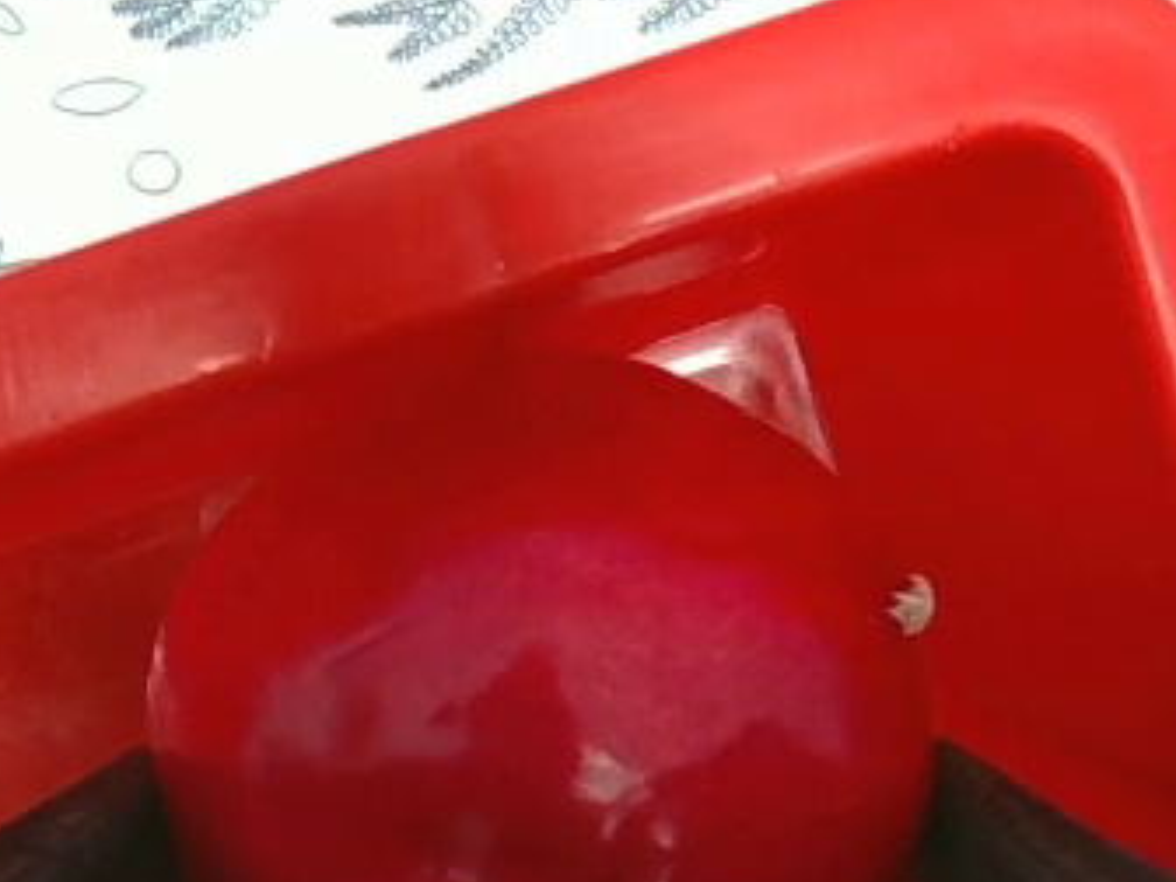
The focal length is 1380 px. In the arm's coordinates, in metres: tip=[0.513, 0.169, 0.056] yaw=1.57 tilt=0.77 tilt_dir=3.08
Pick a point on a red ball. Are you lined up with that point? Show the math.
Red ball: at (540, 729)
Where the gripper would land, going straight down: (548, 780)
Error right in the image: about -0.003 m
Error up in the image: about 0.014 m
Image right, in the arm's axes = (cos(yaw), sin(yaw)) = (cos(1.57), sin(1.57)) = (0.001, 1.000)
Image up, in the arm's axes = (-sin(yaw), cos(yaw)) = (-1.000, 0.001)
Move = error right * image right + error up * image up = -0.003 * (0.001, 1.000) + 0.014 * (-1.000, 0.001) = (-0.014, -0.003) m
Target = tip + move = (0.513, 0.169) + (-0.014, -0.003) = (0.499, 0.166) m
Length of the move = sqrt((-0.014)^2 + (-0.003)^2) = 0.014 m
Lined up (within 0.02 m)? 0.014 < 0.02, so yes
